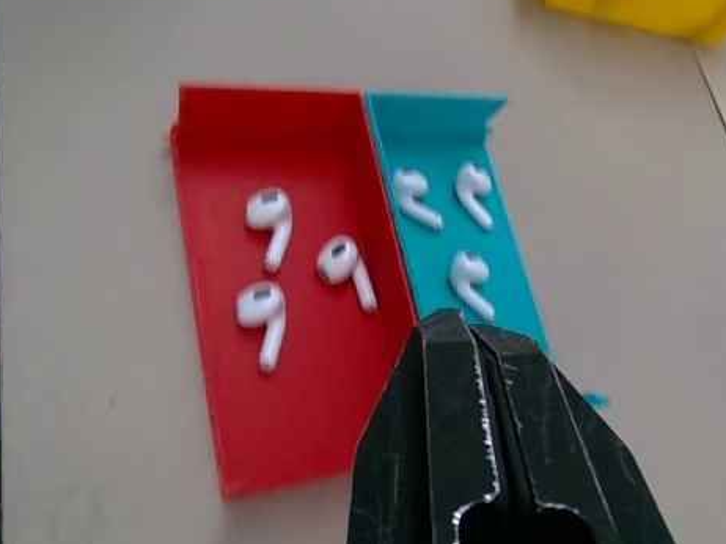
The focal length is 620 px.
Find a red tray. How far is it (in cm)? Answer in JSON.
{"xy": [286, 426], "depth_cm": 22.5}
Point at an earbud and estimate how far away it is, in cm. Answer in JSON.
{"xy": [340, 261], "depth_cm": 24.6}
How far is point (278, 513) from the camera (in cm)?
21.6
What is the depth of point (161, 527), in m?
0.202
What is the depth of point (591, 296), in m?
0.298
